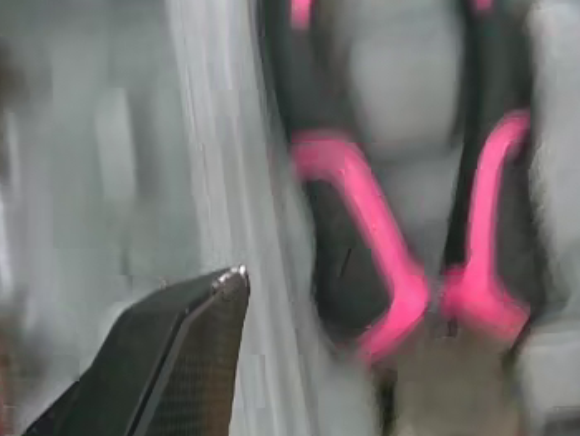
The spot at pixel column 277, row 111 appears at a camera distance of 6in.
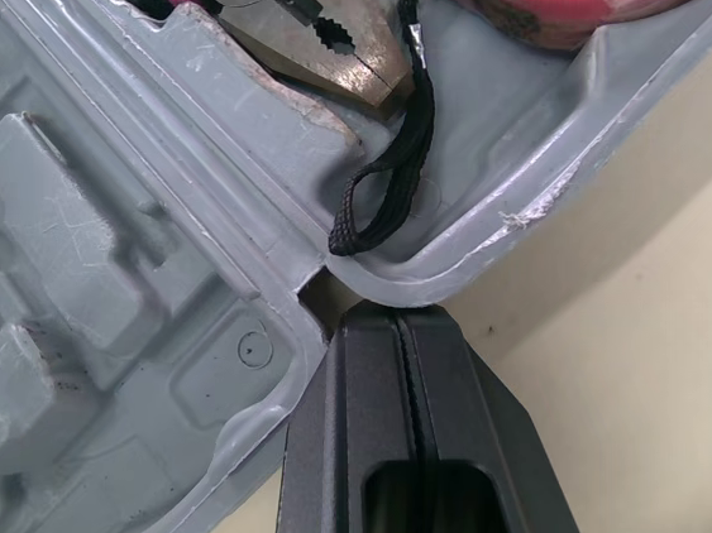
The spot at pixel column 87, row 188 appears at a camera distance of 4in.
